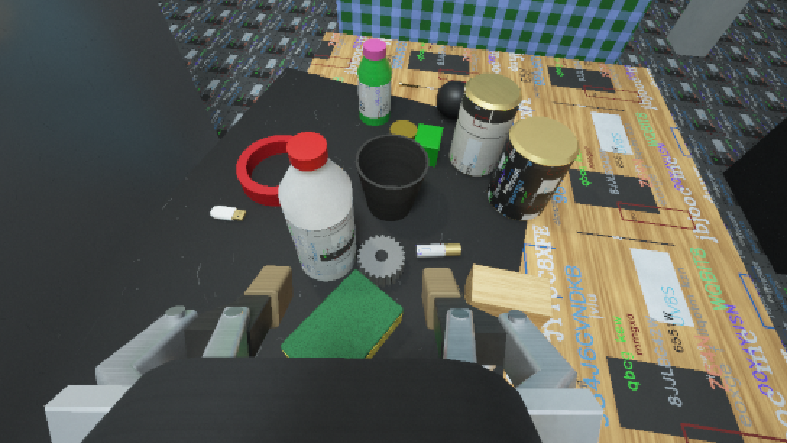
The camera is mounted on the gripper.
How far does the camera sit from the gear? (Unit: centimeters) No need to be exact. Answer in a sentence.
The gear appears at a camera distance of 41 centimeters.
How far does the camera sit from the sponge at (346, 323)? (Unit: centimeters) No need to be exact. Answer in a sentence.
The sponge at (346, 323) appears at a camera distance of 35 centimeters.
How far does the camera sit from the can at (531, 167)? (Unit: centimeters) No need to be exact. Answer in a sentence.
The can at (531, 167) appears at a camera distance of 39 centimeters.
